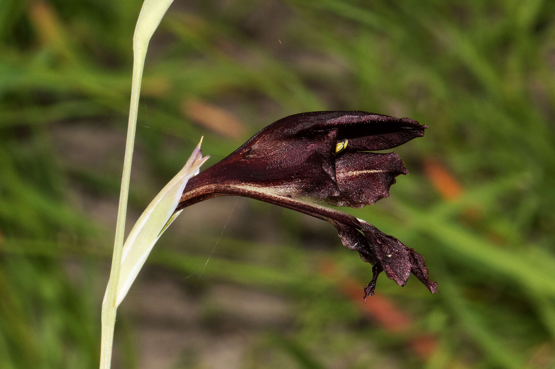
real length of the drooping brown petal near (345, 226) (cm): 3.9
